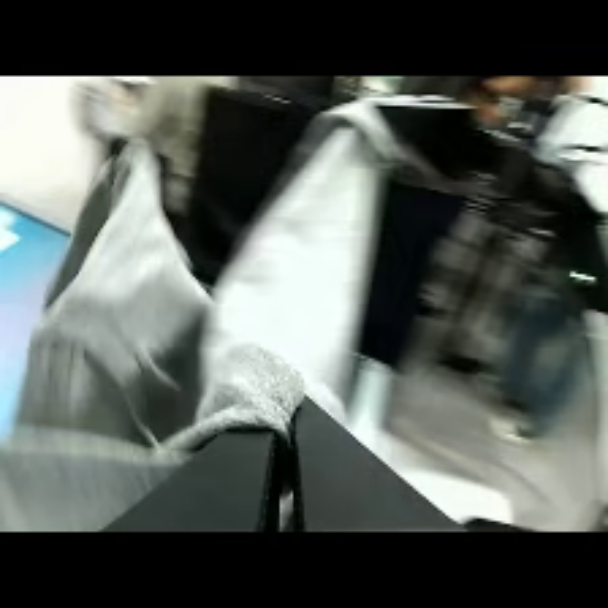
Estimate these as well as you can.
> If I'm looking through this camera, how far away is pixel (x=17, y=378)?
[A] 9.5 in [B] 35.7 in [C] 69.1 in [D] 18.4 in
B
